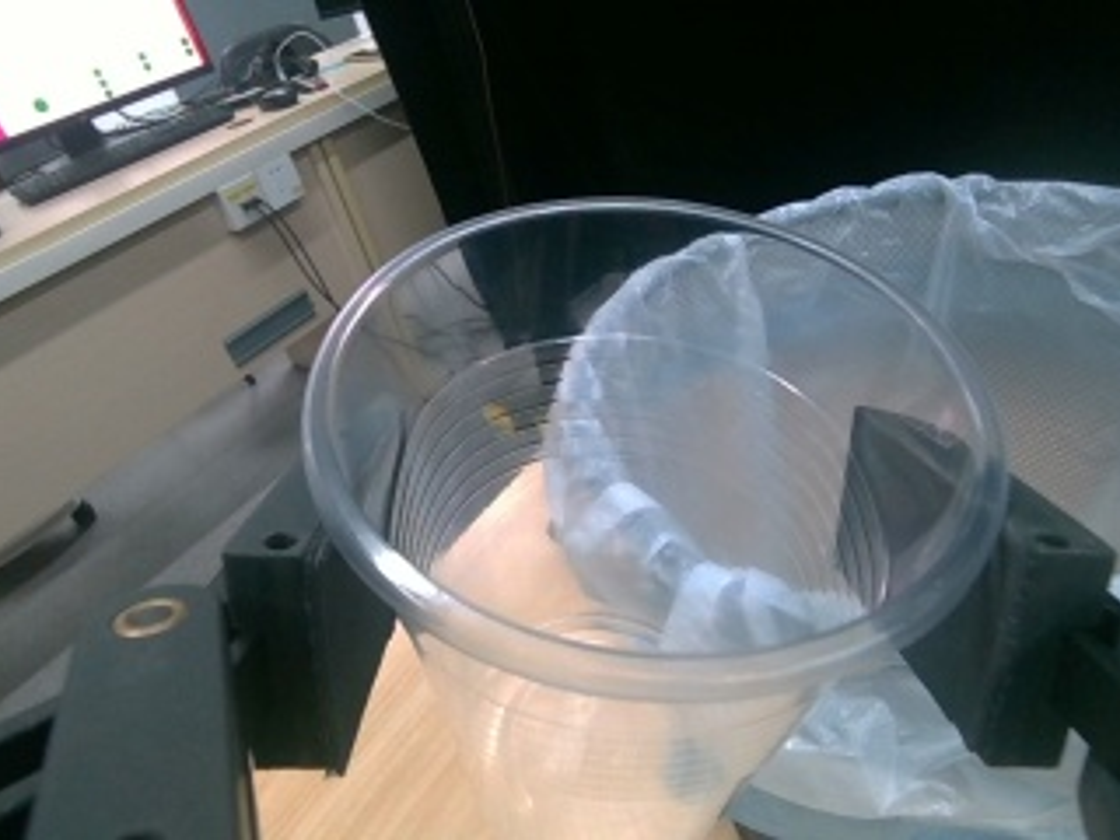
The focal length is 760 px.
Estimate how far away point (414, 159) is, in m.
1.724
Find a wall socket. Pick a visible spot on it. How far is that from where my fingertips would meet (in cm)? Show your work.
Where the fingertips would meet: at (614, 470), depth ≈ 11.4 cm
Wall socket: at (274, 183), depth ≈ 148.1 cm
Forward = object depth − fingertip depth = 148.1 − 11.4 = 136.7 cm
Right of the fingertips ≈ -54.8 cm
Down from the fingertips ≈ -47.1 cm
Straight-line distance = √(forward² + right² + down²) = √(136.7² + (-54.8)² + (-47.1)²) = 154.6 cm
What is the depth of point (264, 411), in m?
2.082
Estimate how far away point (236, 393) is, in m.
2.201
